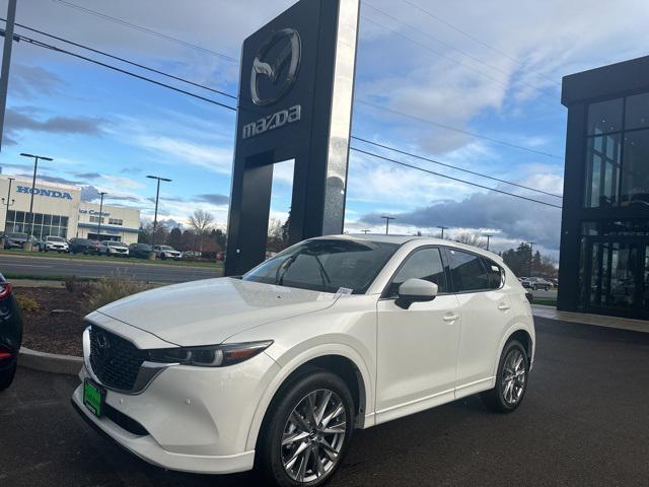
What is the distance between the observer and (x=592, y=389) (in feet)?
21.5

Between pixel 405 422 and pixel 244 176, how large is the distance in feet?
33.3

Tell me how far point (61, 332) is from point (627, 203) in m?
17.9

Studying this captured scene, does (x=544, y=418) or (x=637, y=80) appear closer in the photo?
(x=544, y=418)

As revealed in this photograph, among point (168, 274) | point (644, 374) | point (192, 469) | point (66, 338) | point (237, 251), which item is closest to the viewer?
point (192, 469)

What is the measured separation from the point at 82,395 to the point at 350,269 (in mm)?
2150

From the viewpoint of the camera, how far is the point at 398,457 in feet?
12.8

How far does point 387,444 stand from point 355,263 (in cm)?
149

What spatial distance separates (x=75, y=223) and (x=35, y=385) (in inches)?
3175

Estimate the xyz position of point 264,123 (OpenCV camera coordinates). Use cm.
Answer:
(-154, -307, 1307)

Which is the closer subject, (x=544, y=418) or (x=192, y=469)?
(x=192, y=469)

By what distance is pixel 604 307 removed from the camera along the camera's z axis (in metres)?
18.1

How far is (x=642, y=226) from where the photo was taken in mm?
17156

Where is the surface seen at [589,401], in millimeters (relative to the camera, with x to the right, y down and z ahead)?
(3083, 1834, 5941)

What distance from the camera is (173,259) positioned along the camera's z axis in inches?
2115

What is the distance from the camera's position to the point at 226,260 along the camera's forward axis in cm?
1398

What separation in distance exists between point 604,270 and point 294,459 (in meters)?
18.3

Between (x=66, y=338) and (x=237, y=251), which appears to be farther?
(x=237, y=251)

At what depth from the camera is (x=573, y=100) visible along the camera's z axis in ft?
63.4

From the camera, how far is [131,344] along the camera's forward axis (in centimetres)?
307

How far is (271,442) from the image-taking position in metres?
2.96

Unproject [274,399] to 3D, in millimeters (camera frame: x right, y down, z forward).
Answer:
(-300, 931, 3055)

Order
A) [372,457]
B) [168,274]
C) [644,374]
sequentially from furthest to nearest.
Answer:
[168,274]
[644,374]
[372,457]
